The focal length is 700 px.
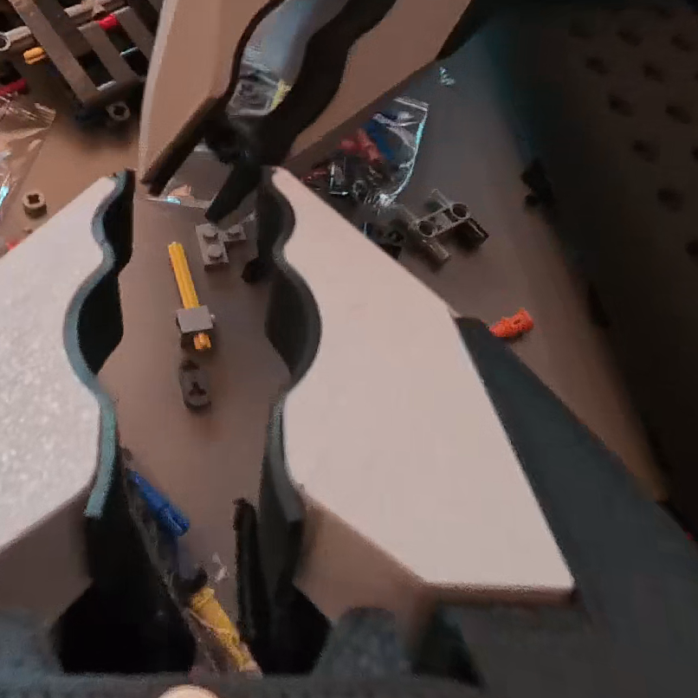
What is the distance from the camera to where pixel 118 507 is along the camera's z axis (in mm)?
83

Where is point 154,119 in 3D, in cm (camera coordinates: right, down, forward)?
(-4.2, -4.9, 13.9)

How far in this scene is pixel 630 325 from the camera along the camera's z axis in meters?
0.240

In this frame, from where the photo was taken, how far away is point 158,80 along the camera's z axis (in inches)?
5.35

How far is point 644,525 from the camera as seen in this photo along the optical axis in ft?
0.258

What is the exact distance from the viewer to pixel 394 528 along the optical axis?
0.073 metres

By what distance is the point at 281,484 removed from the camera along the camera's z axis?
0.075m

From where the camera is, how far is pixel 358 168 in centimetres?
24.9

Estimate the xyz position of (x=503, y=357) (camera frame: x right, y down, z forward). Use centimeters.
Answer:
(1.8, 0.0, 9.5)

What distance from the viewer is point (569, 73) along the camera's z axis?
0.277 meters

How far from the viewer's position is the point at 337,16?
0.158 m
